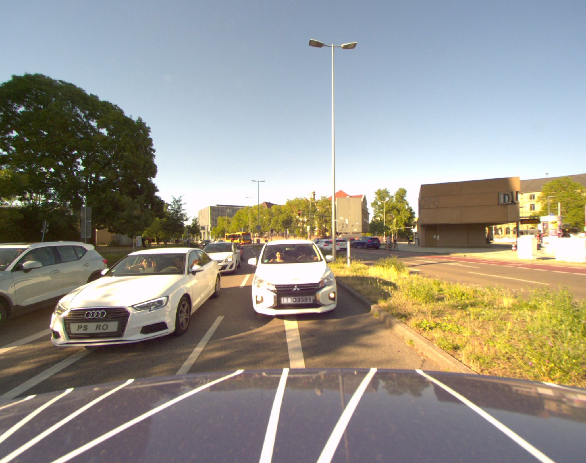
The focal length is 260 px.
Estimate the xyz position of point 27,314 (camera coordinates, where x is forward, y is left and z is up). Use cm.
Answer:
(477, 509, -160)

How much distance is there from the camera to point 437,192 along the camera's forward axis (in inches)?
1204

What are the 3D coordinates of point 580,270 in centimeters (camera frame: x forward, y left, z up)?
(1145, -1238, -172)

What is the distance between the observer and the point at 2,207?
10.2m

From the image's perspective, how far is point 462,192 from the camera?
29.6m

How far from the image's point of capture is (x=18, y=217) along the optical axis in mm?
11045

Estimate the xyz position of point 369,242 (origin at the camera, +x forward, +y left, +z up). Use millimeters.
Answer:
(31581, -9284, -1432)

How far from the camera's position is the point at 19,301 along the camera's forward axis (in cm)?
466

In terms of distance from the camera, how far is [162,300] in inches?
152

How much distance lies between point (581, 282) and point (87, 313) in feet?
45.2

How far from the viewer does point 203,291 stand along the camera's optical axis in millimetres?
5453

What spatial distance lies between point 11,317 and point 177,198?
3033cm

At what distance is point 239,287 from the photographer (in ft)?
28.7

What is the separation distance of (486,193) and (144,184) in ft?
125

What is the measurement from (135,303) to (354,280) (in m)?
6.90

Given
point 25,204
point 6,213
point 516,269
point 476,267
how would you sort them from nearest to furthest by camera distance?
point 6,213 < point 516,269 < point 476,267 < point 25,204

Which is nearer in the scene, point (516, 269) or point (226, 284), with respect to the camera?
point (226, 284)

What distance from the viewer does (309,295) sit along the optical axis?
4.52 m

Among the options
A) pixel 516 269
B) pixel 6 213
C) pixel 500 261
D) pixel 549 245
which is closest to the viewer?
pixel 6 213

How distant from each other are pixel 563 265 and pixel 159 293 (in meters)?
17.3

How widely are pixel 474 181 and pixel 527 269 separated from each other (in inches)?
807

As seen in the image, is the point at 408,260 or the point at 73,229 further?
the point at 73,229
